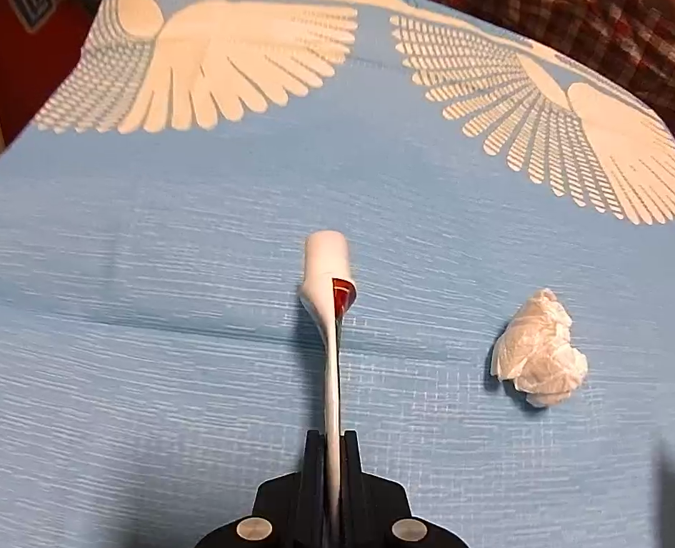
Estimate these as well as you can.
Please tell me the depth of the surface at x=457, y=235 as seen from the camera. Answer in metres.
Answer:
0.19 metres.
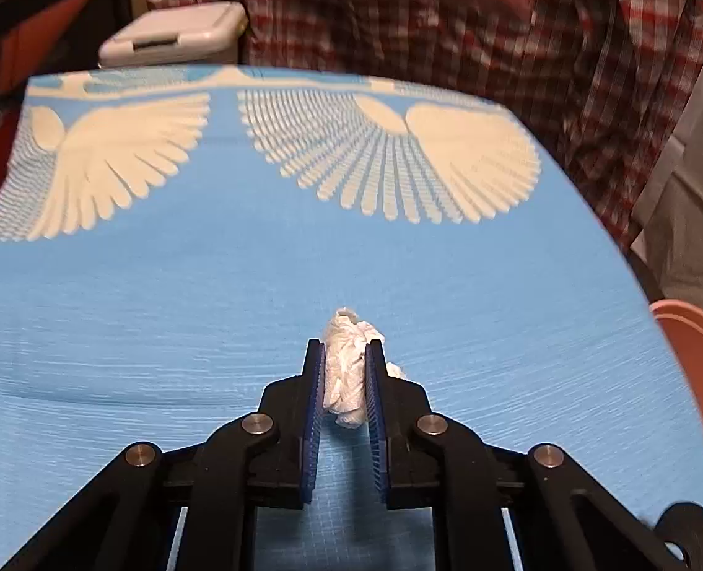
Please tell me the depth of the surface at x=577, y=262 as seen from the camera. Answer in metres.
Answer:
0.22 metres.
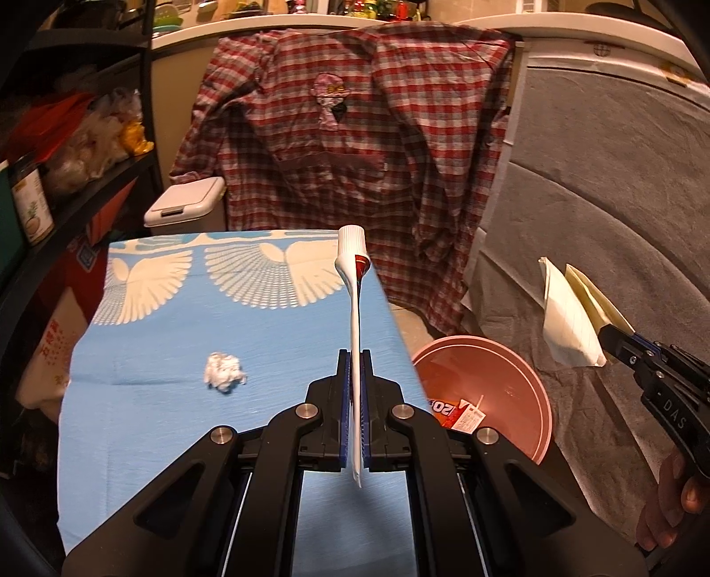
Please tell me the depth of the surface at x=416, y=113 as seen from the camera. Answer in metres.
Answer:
0.44 metres.
